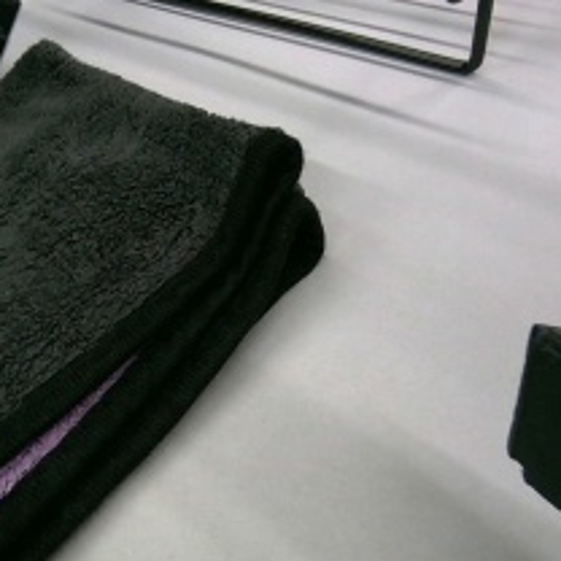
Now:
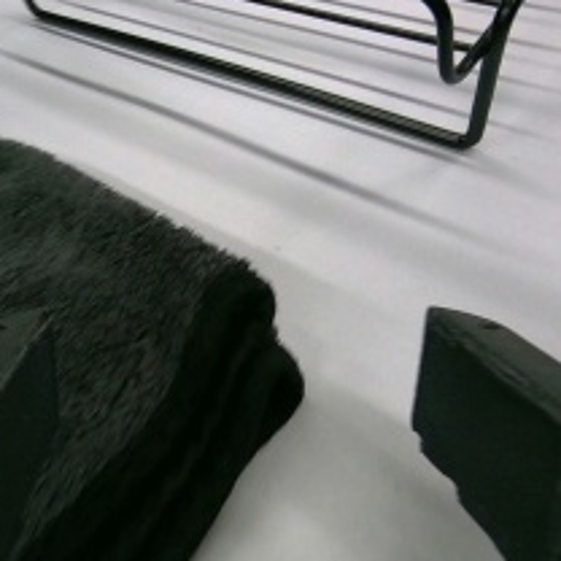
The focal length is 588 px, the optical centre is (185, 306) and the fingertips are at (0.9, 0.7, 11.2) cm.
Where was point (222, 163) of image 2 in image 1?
[260, 90]
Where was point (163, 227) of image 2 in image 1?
[214, 118]
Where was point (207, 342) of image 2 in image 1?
[247, 194]
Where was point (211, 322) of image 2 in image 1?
[252, 172]
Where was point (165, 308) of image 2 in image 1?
[214, 175]
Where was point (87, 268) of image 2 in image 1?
[149, 156]
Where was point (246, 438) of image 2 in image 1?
[280, 262]
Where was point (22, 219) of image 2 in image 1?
[95, 122]
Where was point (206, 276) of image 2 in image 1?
[249, 139]
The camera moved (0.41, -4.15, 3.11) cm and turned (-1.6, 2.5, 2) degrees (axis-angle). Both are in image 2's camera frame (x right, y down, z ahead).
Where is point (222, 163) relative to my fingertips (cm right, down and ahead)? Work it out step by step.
Match in image 1: (260, 90)
Lens distortion: small
Without the rotation = (260, 90) rotated by (1.6, -2.5, -2) degrees = (227, 70)
Disparity in y = 70 - 163 = -93 px
Pixels from centre = 70 - 306 = -236 px
Depth = (focal length * move down - pixels from centre * move ahead) / disparity = (588 * (-4.15) - (-236) * 3.11) / (-93) = (-2440.2 - (-733.96)) / (-93) = -1706.24 / (-93) = 18.3 cm
Right of the camera = (x - centre x) * depth / focal length = (222 - 185) * 18.3 / 588 = 1.2 cm
Down from the camera = (y - centre y) * depth / focal length = (163 - 306) * 18.3 / 588 = -4.5 cm
From the fingertips = (right, down, depth) - fingertips = (1.2, -4.5, 18.3) - (0.9, 0.7, 11.2) = (0.3, -5.2, 7.1) cm
If I closed now, would that point be between the fingertips? no
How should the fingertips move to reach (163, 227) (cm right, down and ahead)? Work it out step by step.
Match in image 1: (214, 118)
Lens distortion: small
Without the rotation = (214, 118) rotated by (1.6, -2.5, -2) degrees = (182, 99)
Disparity in y = 99 - 227 = -128 px
Pixels from centre = 99 - 306 = -207 px
Depth = (focal length * move down - pixels from centre * move ahead) / disparity = (588 * (-4.15) - (-207) * 3.11) / (-128) = (-2440.2 - (-643.77)) / (-128) = -1796.43 / (-128) = 14.0 cm
Right of the camera = (x - centre x) * depth / focal length = (163 - 185) * 14.0 / 588 = -0.5 cm
Down from the camera = (y - centre y) * depth / focal length = (227 - 306) * 14.0 / 588 = -1.9 cm
From the fingertips = (right, down, depth) - fingertips = (-0.5, -1.9, 14.0) - (0.9, 0.7, 11.2) = (-1.4, -2.6, 2.8) cm
If I closed now, would that point be between the fingertips? no
